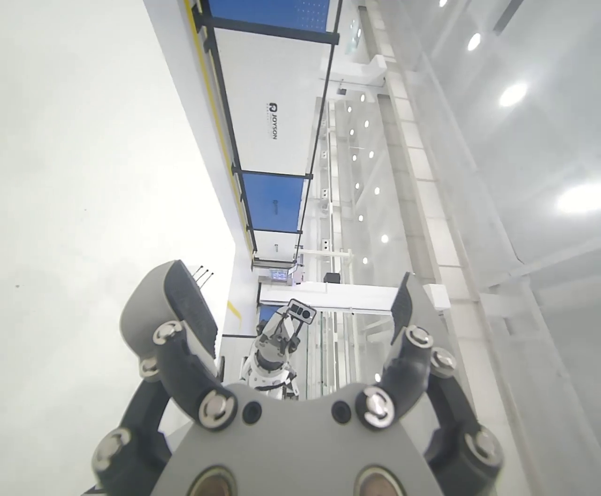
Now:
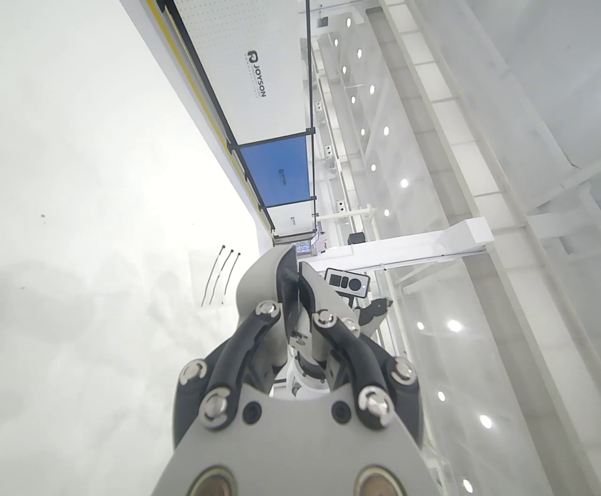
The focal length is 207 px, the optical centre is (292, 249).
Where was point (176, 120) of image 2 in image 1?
[194, 162]
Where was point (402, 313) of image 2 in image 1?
[361, 360]
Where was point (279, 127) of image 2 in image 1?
[282, 165]
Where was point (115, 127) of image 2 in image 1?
[153, 169]
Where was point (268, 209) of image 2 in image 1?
[255, 232]
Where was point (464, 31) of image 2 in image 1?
[448, 132]
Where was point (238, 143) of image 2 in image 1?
[242, 168]
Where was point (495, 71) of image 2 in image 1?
[467, 168]
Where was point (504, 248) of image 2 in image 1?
[458, 317]
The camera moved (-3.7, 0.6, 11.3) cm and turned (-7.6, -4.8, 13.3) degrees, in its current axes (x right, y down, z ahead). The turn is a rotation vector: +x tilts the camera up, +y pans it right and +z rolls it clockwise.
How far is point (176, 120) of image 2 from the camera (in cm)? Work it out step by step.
In image 1: (194, 162)
Lens distortion: small
Corrected for the turn = (194, 162) rotated by (7.6, 4.8, -13.3) degrees = (189, 156)
Disparity in y = 156 - 120 = 36 px
Pixels from centre = 156 - 249 = -93 px
Depth = (focal length * move down - pixels from centre * move ahead) / disparity = (207 * 0.6 - (-93) * 11.3) / 36 = (124.2 - (-1050.9)) / 36 = 1175.1 / 36 = 32.6 cm
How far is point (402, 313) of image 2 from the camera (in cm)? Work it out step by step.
In image 1: (361, 360)
Lens distortion: small
Corrected for the turn = (361, 360) rotated by (7.6, 4.8, -13.3) degrees = (397, 310)
Disparity in x = 397 - 402 = -5 px, too small to triangulate
Depth by eye ≈ 457.6 cm
